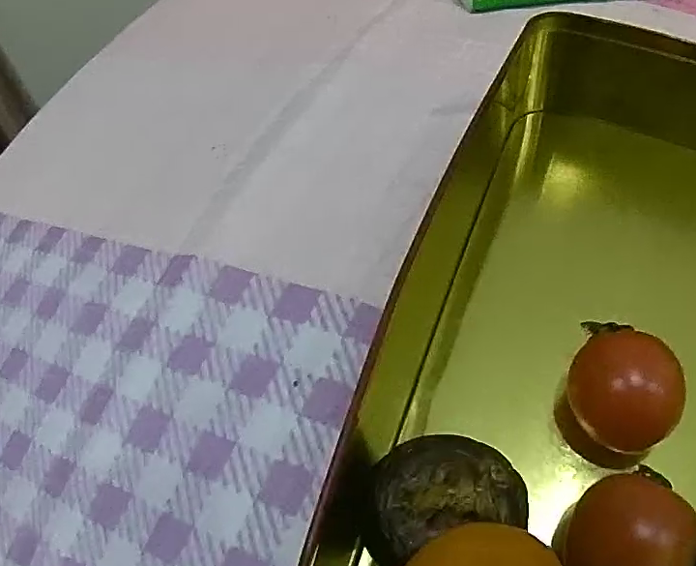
Looking through the camera, the spot at (177, 168) is about 240 mm away.
Seen from the camera, the spot at (633, 552) lies at a depth of 104 mm.
Measured point to point, the spot at (633, 552) and the spot at (389, 223) are 129 mm apart.
Going straight from the spot at (50, 53) to the spot at (316, 188) covers 825 mm.
The spot at (50, 53) and the spot at (316, 188) differ in depth, and the closer of them is the spot at (316, 188).
The camera sees the spot at (382, 347) at a depth of 119 mm.
The vector from the spot at (177, 168) to the spot at (382, 347) has a length of 158 mm.
The scene depth at the spot at (362, 256) is 192 mm.
